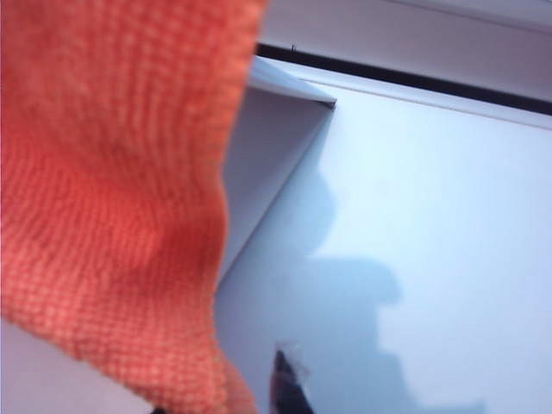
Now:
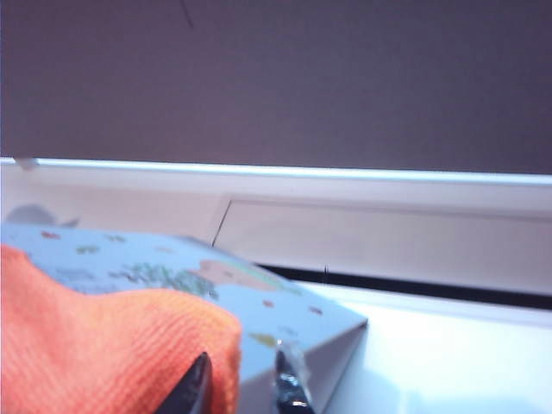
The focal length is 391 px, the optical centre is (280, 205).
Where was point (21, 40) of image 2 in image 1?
out of view
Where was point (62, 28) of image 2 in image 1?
out of view
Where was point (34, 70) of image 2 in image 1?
out of view
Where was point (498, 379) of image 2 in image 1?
[457, 162]
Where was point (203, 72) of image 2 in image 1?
out of view
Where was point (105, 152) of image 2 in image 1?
out of view
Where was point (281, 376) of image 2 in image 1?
on the gripper
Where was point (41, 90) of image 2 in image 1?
out of view
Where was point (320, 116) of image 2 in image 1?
out of view
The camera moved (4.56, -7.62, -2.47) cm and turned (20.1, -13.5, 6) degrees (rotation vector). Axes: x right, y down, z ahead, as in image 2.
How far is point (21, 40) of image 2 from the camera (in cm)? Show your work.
In image 1: out of view, so can't triangulate
Estimated depth ≈ 37.9 cm
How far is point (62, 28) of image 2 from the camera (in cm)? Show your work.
In image 1: out of view, so can't triangulate
Estimated depth ≈ 36.1 cm
